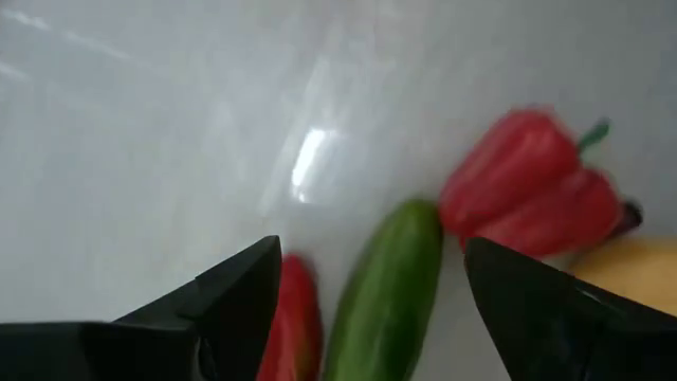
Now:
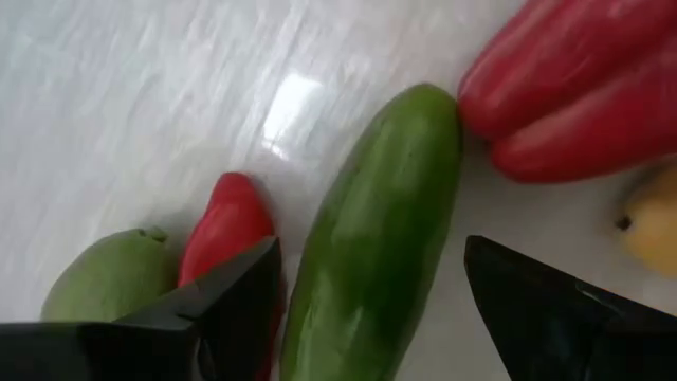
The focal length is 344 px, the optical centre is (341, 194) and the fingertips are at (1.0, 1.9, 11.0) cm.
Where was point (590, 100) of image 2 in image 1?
[520, 212]
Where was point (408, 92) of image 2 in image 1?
[405, 203]
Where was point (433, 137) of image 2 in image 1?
[422, 231]
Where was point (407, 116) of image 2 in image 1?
[405, 217]
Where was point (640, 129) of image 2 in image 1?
[551, 232]
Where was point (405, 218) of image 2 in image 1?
[407, 282]
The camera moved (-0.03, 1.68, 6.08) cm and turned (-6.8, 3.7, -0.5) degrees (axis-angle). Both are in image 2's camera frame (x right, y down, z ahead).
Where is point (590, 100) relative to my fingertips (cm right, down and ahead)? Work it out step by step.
Match in image 1: (520, 212)
Lens distortion: small
Without the rotation = (520, 212) rotated by (6.8, -3.7, 0.5) degrees = (493, 173)
Disparity in x = 493 - 590 = -97 px
Pixels from centre = 493 - 341 = 152 px
Depth = (focal length × move right - pixels from centre × move ahead) / disparity = (344 × (-0.03) - 152 × 6.08) / (-97) = (-10.32 - 924.16) / (-97) = -934.48 / (-97) = 9.6 cm
Right of the camera = (x - centre x) × depth / focal length = (590 - 341) × 9.6 / 344 = 6.9 cm
Down from the camera = (y - centre y) × depth / focal length = (100 - 194) × 9.6 / 344 = -2.6 cm
From the fingertips = (right, down, depth) - fingertips = (6.9, -2.6, 9.6) - (1.0, 1.9, 11.0) = (5.9, -4.5, -1.4) cm
Would closing now pinch that exact spot? no
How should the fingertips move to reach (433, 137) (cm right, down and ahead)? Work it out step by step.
Match in image 1: (422, 231)
Lens distortion: small
Without the rotation = (422, 231) rotated by (6.8, -3.7, 0.5) degrees = (398, 190)
Disparity in y = 190 - 137 = 53 px
Pixels from centre = 190 - 194 = -4 px
Depth = (focal length × move down - pixels from centre × move ahead) / disparity = (344 × 1.68 - (-4) × 6.08) / 53 = (577.92 - (-24.32)) / 53 = 602.24 / 53 = 11.4 cm
Right of the camera = (x - centre x) × depth / focal length = (433 - 341) × 11.4 / 344 = 3.0 cm
Down from the camera = (y - centre y) × depth / focal length = (137 - 194) × 11.4 / 344 = -1.9 cm
From the fingertips = (right, down, depth) - fingertips = (3.0, -1.9, 11.4) - (1.0, 1.9, 11.0) = (2.0, -3.8, 0.4) cm
Would closing now pinch that exact spot? no
